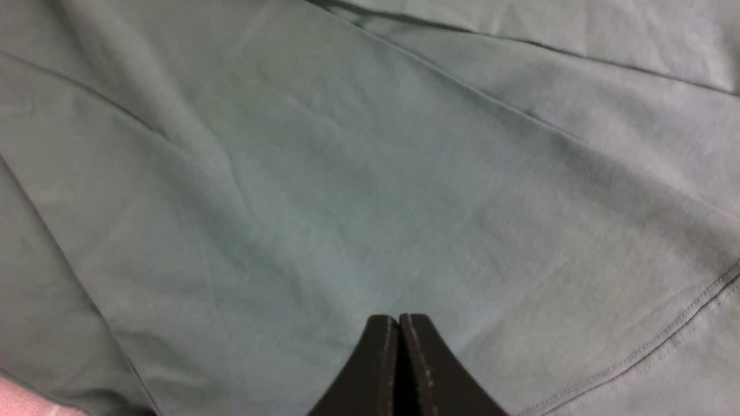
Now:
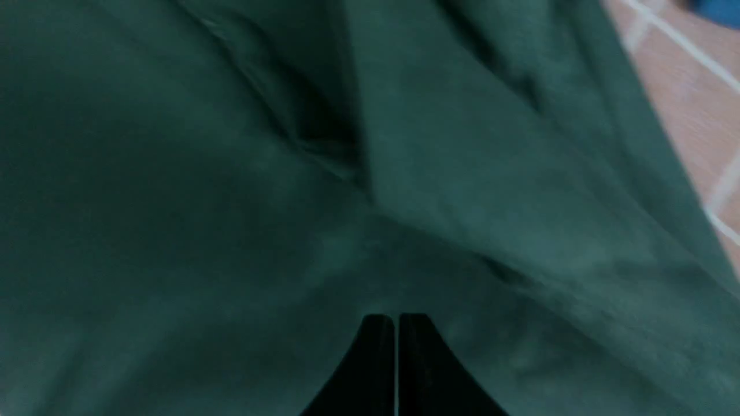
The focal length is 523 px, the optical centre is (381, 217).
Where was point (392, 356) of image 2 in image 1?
on the gripper
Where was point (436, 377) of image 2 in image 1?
on the gripper
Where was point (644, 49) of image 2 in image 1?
out of view
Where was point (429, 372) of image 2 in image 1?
on the gripper
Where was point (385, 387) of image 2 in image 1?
on the gripper
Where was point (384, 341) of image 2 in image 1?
on the gripper
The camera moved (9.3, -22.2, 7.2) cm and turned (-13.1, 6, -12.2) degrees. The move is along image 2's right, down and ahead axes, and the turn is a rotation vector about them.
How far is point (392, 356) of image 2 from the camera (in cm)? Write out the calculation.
In image 1: it moves with the camera, so can't triangulate
Depth by eye ≈ 9.7 cm
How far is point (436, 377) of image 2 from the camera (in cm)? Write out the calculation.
In image 1: it moves with the camera, so can't triangulate
Depth by eye ≈ 8.6 cm
